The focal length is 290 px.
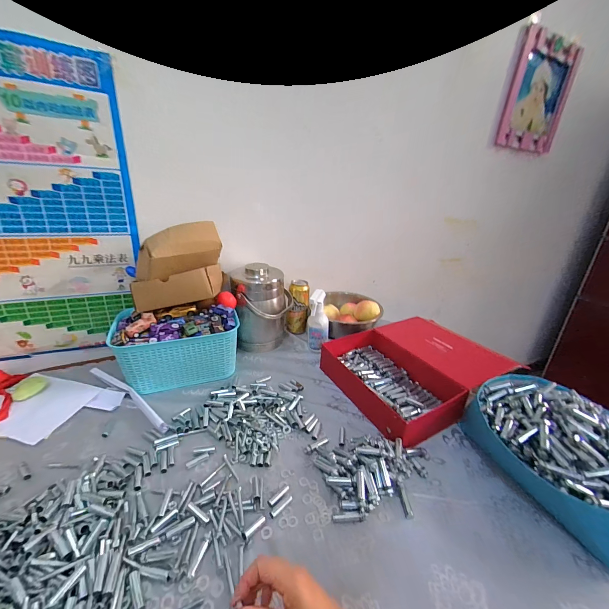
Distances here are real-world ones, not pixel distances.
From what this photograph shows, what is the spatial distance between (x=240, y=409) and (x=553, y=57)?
1.556 metres

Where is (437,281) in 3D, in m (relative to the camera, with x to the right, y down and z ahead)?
(0.658, -0.113, 1.449)

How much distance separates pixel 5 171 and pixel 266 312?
62.2 cm

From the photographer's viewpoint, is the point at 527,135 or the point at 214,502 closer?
the point at 214,502

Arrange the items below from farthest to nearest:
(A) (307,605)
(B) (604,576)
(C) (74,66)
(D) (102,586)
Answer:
(C) (74,66), (B) (604,576), (D) (102,586), (A) (307,605)

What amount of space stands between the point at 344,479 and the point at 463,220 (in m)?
1.236

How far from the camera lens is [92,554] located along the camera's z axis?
38.2 cm

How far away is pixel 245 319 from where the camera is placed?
817 mm

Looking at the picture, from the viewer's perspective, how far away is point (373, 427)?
0.610 m

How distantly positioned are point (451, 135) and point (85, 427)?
1541mm

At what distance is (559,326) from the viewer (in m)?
1.801

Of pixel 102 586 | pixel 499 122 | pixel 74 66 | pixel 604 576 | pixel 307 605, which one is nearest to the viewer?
pixel 307 605

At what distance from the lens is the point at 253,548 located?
410 mm

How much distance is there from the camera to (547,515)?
0.449 metres

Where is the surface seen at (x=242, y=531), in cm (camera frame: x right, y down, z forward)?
(-8.9, 32.5, 41.7)

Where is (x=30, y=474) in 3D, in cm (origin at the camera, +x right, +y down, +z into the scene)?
(-46.0, 28.5, 49.1)

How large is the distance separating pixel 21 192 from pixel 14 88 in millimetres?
189

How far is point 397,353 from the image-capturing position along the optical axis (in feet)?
2.530

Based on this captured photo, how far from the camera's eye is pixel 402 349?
0.761m

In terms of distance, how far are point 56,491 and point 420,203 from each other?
1.564 m

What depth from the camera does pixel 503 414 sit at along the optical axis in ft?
1.737

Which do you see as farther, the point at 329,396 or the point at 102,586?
the point at 329,396

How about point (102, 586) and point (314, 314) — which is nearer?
point (102, 586)
